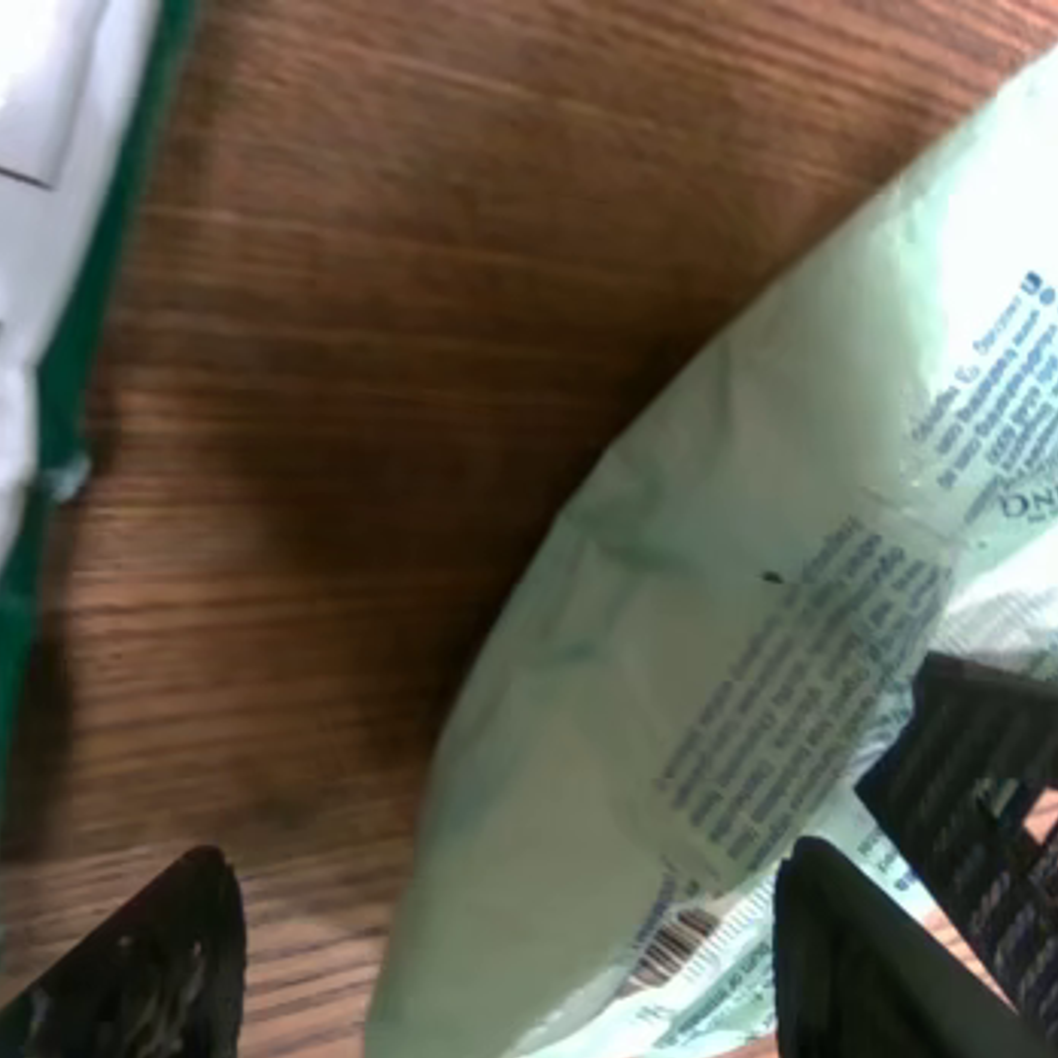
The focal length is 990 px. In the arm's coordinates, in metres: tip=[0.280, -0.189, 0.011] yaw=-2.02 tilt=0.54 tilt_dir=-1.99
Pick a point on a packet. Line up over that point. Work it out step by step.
Packet: at (886, 487)
Spot straight below the gripper: (500, 893)
Gap right in the picture ≈ 0.039 m
Gap up in the picture ≈ 0.037 m
Picture right, in the arm's axes = (cos(yaw), sin(yaw)) = (cos(-2.02), sin(-2.02)) = (-0.434, -0.901)
Picture up, in the arm's axes = (-sin(yaw), cos(yaw)) = (0.901, -0.434)
Move = gap right · picture right + gap up · picture up = 0.039 · (-0.434, -0.901) + 0.037 · (0.901, -0.434) = (0.016, -0.051) m
Goal = tip + move = (0.280, -0.189) + (0.016, -0.051) = (0.296, -0.240) m
Length of the move = √(0.016² + (-0.051)²) = 0.053 m
Lined up before the move (within 0.02 m)? 0.053 ≥ 0.02, so no
